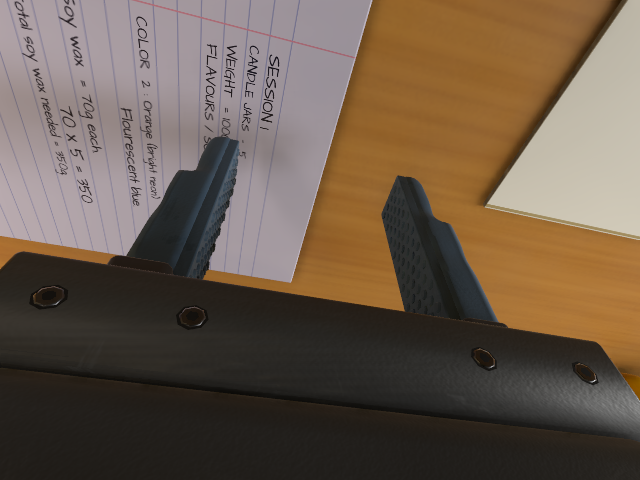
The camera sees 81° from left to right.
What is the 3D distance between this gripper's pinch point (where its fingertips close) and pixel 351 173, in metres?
0.045

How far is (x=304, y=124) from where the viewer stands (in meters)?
0.168

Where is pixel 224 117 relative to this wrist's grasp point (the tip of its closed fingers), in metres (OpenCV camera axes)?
(-0.040, -0.030, 0.016)

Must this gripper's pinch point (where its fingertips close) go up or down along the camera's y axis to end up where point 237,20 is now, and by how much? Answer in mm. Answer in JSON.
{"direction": "up", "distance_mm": 58}

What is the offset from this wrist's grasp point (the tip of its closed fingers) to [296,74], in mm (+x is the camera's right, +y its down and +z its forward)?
(-8, -43, 3)

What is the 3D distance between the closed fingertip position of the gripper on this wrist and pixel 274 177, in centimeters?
4.3

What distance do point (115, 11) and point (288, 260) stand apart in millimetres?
144

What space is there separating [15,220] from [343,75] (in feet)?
0.643

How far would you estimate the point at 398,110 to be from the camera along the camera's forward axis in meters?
0.168

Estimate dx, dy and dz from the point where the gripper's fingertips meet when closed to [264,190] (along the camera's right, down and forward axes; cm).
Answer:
(-2.7, -0.1, 4.3)

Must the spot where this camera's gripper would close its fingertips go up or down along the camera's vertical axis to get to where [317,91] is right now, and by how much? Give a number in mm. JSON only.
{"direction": "up", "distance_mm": 38}

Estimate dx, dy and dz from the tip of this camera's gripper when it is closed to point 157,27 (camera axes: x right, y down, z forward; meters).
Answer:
(-0.060, -0.056, -0.009)

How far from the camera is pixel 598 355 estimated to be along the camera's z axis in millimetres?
74

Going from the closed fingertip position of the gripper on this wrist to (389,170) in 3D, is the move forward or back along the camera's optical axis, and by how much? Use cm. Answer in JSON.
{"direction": "forward", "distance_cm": 3.9}

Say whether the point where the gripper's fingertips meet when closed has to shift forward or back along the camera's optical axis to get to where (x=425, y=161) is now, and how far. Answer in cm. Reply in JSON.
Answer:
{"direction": "forward", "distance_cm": 3.5}

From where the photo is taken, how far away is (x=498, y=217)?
0.210 m

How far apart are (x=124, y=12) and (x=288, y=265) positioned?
0.146 metres

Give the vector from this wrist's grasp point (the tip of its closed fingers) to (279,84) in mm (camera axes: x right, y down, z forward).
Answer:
(-15, -41, 5)

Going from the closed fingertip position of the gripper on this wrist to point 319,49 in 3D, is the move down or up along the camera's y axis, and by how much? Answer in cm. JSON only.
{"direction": "up", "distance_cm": 5.0}

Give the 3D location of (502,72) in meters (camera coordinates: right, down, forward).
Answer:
(0.076, -0.070, 0.156)
